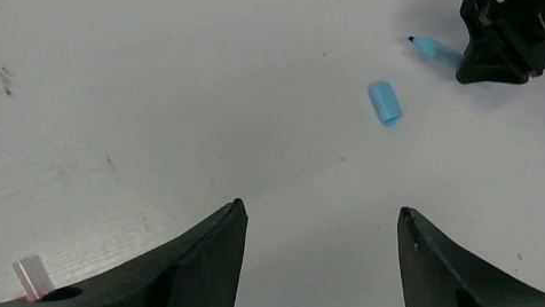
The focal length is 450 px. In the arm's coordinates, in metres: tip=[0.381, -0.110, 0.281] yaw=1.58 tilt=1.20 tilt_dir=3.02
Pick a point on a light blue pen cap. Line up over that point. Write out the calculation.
Light blue pen cap: pixel (382, 96)
Where the gripper would land: (235, 265)
Offset right in the image ≈ 0.134 m
Offset up in the image ≈ 0.173 m
Image right, in the arm's axes = (cos(yaw), sin(yaw)) = (cos(1.58), sin(1.58)) = (-0.009, 1.000)
Image up, in the arm's axes = (-sin(yaw), cos(yaw)) = (-1.000, -0.009)
Move = offset right · image right + offset up · image up = 0.134 · (-0.009, 1.000) + 0.173 · (-1.000, -0.009) = (-0.174, 0.132) m
Goal = tip + move = (0.381, -0.110) + (-0.174, 0.132) = (0.207, 0.022) m
Distance to move = √((-0.174)² + 0.132²) = 0.218 m
Lined up already (within 0.02 m)? 0.218 ≥ 0.02, so no
